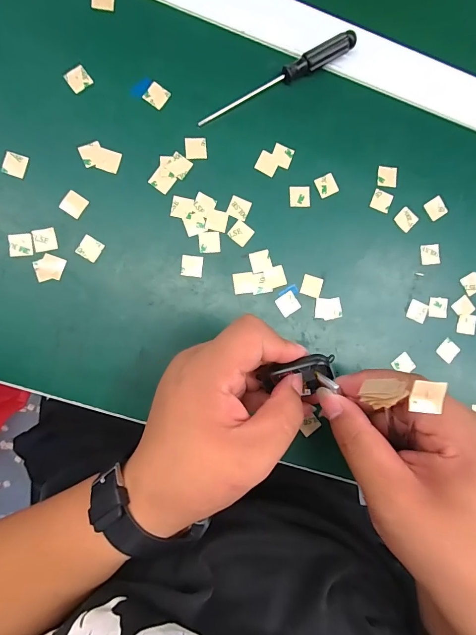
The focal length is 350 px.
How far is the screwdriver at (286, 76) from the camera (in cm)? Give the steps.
Edge pixels: (197, 125), (356, 36)
Physical span across the line of sight ≈ 13.5 cm
Span in pixels = sqrt((356 - 197)^2 + (125 - 36)^2) = 182 px
Depth = focal length * physical span / span in pixels = 350 * 13.5 / 182 = 26.0 cm
